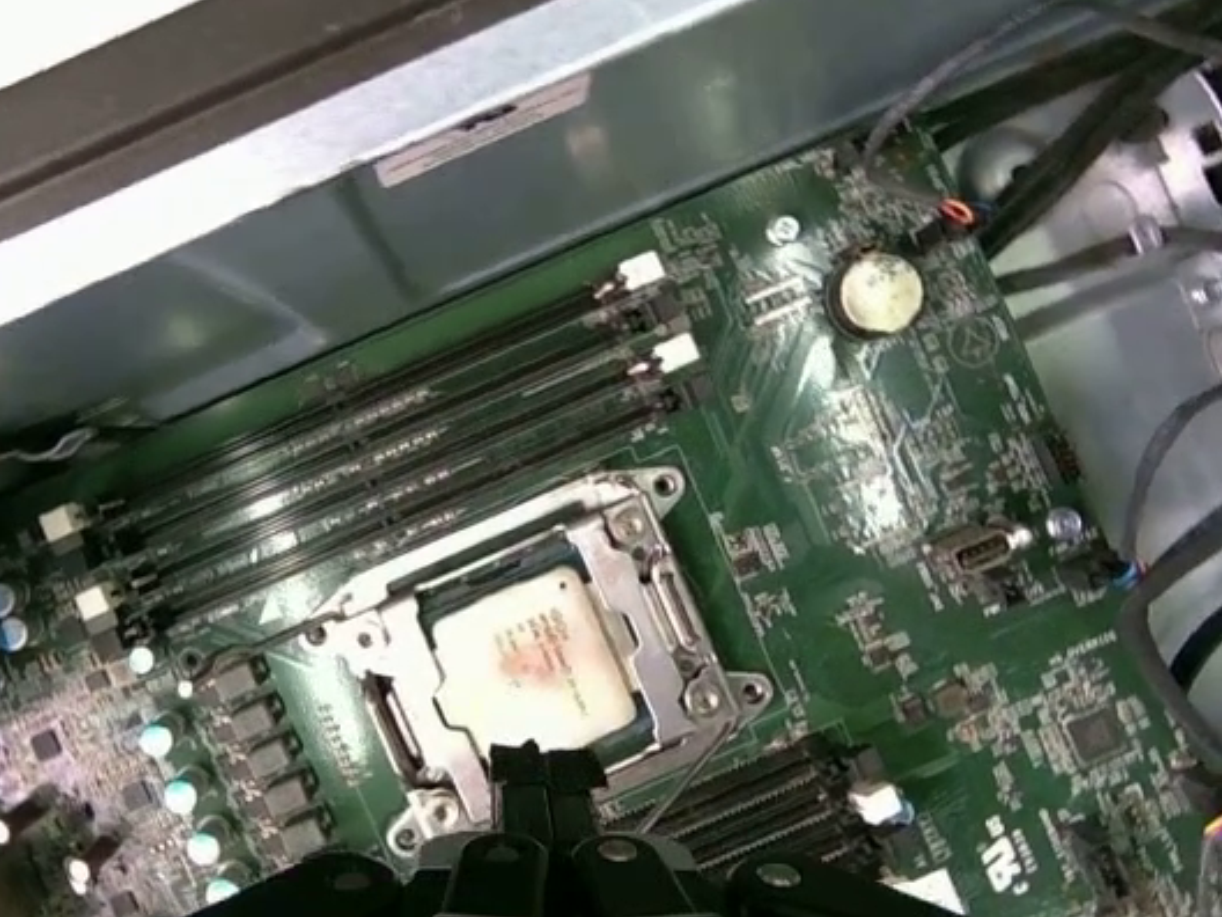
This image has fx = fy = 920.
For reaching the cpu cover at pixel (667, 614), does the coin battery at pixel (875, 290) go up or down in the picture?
Down
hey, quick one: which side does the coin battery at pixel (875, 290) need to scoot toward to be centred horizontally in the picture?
Left
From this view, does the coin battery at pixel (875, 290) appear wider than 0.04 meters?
No
